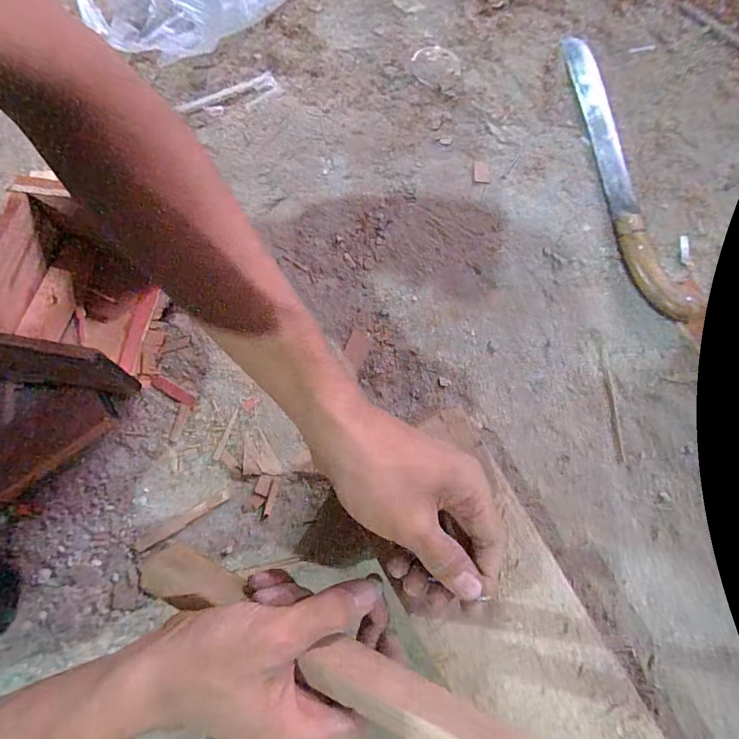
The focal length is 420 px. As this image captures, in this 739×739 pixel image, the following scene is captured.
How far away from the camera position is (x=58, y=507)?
380 millimetres

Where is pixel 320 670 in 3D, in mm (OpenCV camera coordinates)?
(-26, 156, 220)

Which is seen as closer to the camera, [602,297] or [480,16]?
[602,297]

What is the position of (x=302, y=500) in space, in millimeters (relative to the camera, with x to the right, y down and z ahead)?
(-59, 116, 374)

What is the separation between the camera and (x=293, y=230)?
0.427 meters

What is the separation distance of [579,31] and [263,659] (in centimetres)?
65.9

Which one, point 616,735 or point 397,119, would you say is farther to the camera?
point 397,119

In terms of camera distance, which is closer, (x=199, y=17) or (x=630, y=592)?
(x=630, y=592)

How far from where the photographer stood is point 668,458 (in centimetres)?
37.9

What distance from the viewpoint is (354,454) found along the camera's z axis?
214 mm

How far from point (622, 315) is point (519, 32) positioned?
0.344m

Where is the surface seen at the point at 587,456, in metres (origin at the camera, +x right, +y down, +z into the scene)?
(0.192, 0.077, 0.374)

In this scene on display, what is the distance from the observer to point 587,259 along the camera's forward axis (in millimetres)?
422

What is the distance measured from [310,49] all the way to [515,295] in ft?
1.197

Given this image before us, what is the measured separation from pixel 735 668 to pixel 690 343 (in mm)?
279

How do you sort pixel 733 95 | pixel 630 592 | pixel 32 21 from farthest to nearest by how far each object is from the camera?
pixel 733 95 → pixel 630 592 → pixel 32 21

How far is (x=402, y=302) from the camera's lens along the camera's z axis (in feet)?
1.327

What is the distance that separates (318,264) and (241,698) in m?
0.340

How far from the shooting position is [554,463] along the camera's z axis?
1.224ft

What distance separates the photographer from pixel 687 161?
446mm

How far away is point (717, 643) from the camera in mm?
355

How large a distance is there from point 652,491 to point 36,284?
0.560 metres

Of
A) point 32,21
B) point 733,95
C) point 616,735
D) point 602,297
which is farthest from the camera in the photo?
point 733,95
